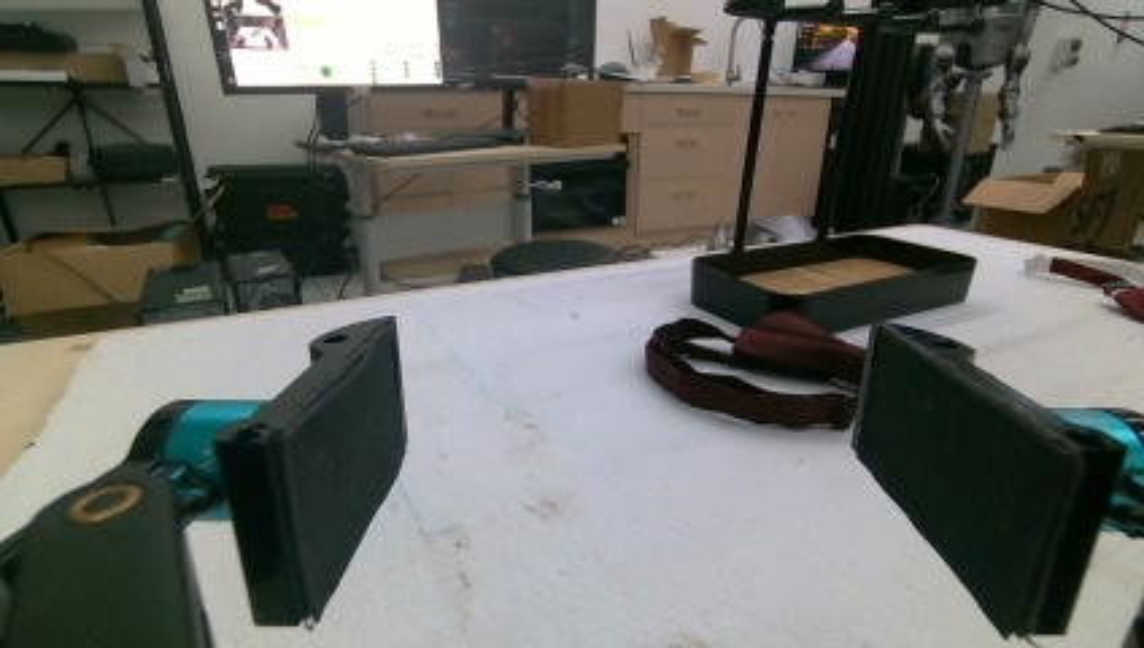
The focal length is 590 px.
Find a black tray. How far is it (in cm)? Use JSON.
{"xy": [932, 287], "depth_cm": 39.7}
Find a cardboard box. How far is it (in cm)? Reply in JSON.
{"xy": [573, 106], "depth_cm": 161.9}
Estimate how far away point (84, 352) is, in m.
0.346
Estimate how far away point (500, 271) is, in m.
1.336
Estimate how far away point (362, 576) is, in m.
0.177
